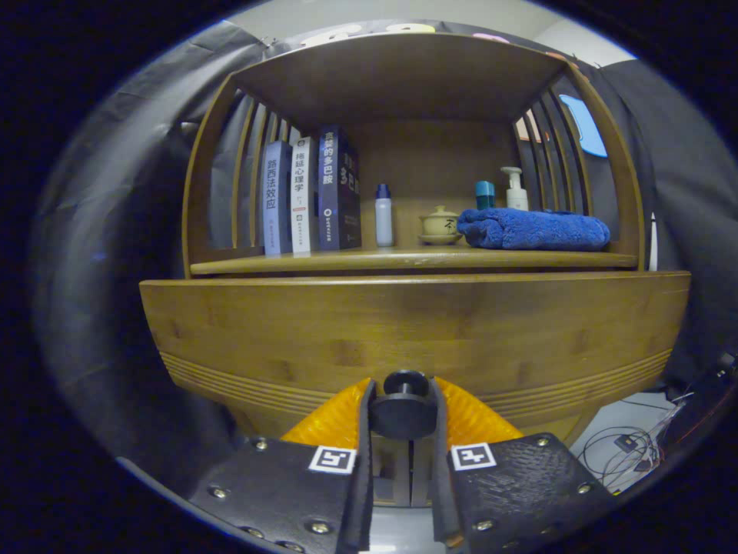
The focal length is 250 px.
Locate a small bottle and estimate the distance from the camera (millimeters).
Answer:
(383, 215), 455 millimeters

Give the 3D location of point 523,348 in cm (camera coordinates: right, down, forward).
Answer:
(11.6, 6.2, 15.9)

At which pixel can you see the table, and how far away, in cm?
(413,260), 19.4 cm

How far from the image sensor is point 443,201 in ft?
1.706

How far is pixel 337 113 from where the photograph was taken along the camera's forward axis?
47.1 centimetres

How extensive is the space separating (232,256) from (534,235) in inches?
15.80

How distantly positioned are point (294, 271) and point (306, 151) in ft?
1.020

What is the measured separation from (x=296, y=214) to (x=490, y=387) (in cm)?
39.5

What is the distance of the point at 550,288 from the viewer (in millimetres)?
151

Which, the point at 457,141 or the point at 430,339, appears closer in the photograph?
the point at 430,339

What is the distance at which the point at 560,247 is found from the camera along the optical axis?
0.207 meters

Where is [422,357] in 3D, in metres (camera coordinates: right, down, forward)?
(0.038, 0.067, 0.171)

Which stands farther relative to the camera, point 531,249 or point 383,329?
point 531,249

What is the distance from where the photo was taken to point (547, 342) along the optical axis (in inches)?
6.11

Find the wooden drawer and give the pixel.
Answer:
[413,331]

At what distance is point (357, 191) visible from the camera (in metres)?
0.527

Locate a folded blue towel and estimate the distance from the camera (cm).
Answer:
(532, 229), 21.0 cm

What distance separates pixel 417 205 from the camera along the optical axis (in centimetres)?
53.2

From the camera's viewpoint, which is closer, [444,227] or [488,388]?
[488,388]

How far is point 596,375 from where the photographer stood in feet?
0.497

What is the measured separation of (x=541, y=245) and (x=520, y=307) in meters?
0.106
